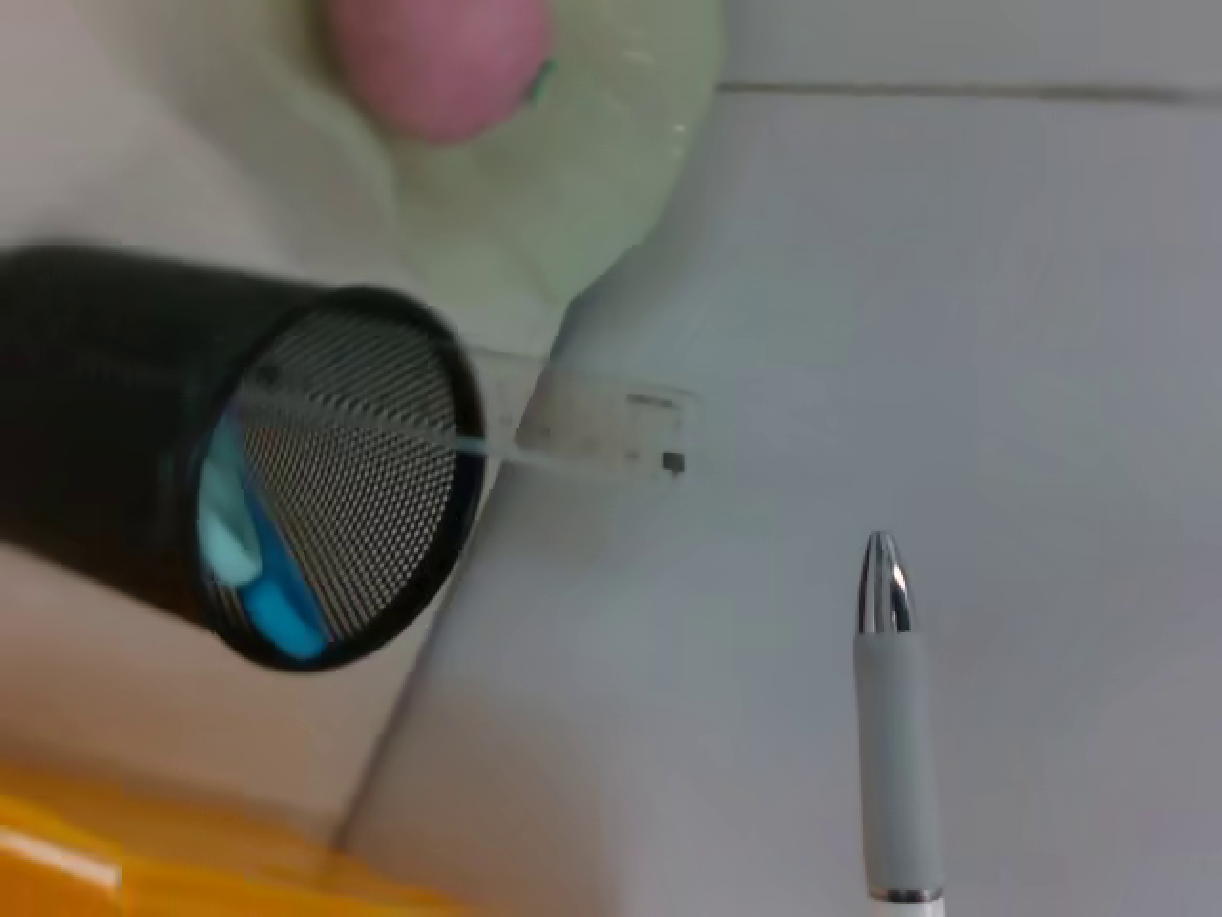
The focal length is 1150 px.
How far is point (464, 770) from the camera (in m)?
0.415
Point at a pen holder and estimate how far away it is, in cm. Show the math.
Location: (142, 363)
Endpoints: (205, 627), (255, 277)
Size in pixels = √((255 − 205)² + (627 − 277)²) = 354 px
Actual size ≈ 7.2 cm
Distance = focal length × actual size ÷ size in pixels = 1150 × 7.2 ÷ 354 = 23.4 cm
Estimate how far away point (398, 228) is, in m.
0.379
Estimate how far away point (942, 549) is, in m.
0.376
